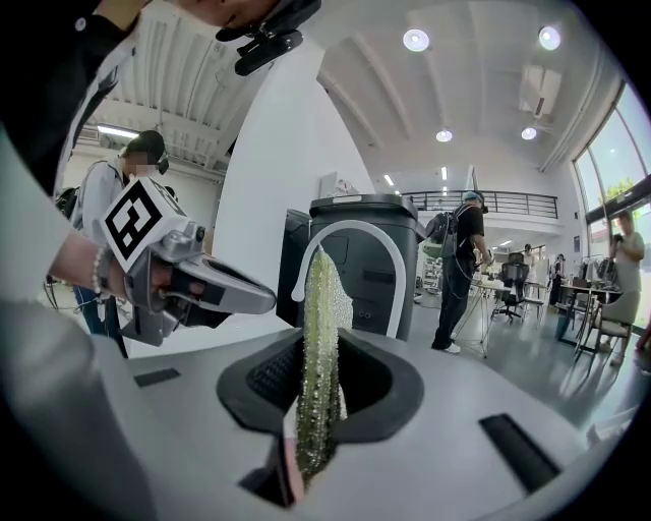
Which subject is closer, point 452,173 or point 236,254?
point 236,254

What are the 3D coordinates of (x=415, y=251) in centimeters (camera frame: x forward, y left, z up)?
(60.5, -38.6, 0.7)

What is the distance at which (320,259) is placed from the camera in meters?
0.106

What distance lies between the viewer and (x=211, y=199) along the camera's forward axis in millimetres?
2700

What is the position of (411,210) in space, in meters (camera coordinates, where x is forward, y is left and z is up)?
(0.559, -0.345, 0.175)

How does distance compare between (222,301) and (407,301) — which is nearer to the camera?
(222,301)

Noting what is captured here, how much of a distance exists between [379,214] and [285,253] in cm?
63.9

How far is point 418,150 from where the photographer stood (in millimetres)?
4094

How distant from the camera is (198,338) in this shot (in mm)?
341

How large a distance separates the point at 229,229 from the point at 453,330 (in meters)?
1.819

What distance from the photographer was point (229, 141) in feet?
5.841

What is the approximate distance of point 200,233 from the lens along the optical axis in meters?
0.147

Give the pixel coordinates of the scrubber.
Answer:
(317,347)

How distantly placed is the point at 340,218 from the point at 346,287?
31.4cm

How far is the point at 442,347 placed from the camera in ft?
3.652

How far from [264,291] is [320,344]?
3.87 inches

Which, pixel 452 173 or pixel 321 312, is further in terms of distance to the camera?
pixel 452 173

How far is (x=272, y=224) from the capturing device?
0.600 m
